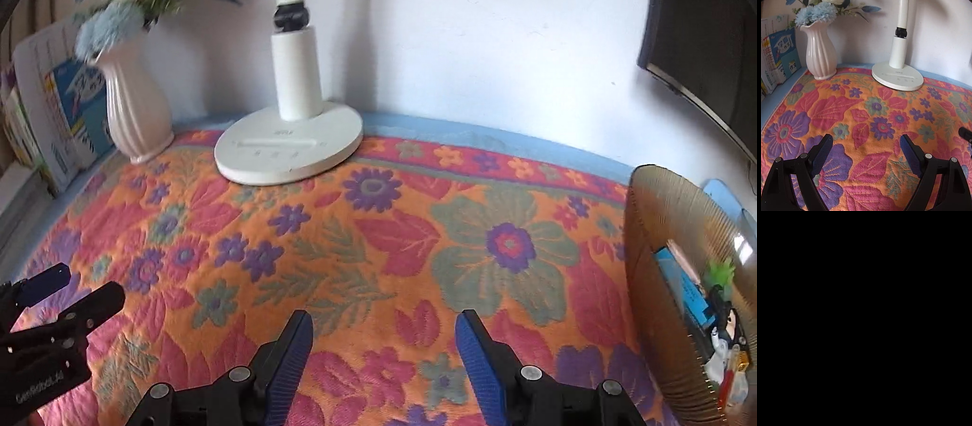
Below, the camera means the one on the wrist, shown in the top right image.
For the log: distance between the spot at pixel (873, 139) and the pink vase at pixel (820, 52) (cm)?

Just about 22.7cm.

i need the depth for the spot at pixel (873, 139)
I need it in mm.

Maybe 137mm.

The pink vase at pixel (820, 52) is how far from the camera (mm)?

Estimated at 201mm.

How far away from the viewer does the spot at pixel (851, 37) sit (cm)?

29.4cm from the camera.

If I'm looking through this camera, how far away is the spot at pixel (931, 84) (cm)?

Close to 25.5cm.

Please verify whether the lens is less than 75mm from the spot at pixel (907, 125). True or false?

false

